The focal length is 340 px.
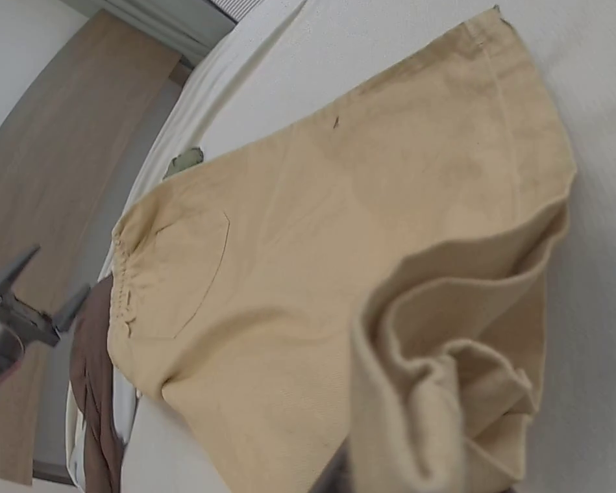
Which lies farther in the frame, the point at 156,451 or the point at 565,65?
the point at 156,451

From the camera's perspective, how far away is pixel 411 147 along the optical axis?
0.160 metres

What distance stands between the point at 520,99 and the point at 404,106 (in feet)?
0.237

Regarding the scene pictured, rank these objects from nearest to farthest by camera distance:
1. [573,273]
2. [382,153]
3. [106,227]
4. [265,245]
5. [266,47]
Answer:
[573,273], [382,153], [265,245], [266,47], [106,227]

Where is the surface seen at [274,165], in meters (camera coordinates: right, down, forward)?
(-0.027, -0.061, 0.259)

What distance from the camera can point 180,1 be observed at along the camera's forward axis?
1.053 meters

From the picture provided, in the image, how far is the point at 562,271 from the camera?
93 millimetres

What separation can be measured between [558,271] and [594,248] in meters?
0.016

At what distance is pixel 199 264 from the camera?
0.290m

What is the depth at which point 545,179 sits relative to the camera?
9.5 centimetres

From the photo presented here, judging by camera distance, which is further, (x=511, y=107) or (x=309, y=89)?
(x=309, y=89)

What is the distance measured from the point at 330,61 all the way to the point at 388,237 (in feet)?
0.818

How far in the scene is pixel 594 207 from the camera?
0.090 metres

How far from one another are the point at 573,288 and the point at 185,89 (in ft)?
4.463

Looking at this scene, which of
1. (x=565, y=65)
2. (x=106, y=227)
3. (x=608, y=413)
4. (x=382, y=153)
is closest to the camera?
(x=608, y=413)

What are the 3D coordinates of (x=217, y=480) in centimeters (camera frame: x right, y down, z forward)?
(-7.5, 16.9, 22.7)

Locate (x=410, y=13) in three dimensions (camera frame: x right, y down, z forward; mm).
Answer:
(78, -202, 242)

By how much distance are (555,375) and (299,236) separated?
15.2 centimetres

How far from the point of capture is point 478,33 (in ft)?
0.472

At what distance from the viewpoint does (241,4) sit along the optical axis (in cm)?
113.4

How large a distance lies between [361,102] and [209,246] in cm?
16.7

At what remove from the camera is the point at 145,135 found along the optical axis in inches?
45.85

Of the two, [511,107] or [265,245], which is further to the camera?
[265,245]
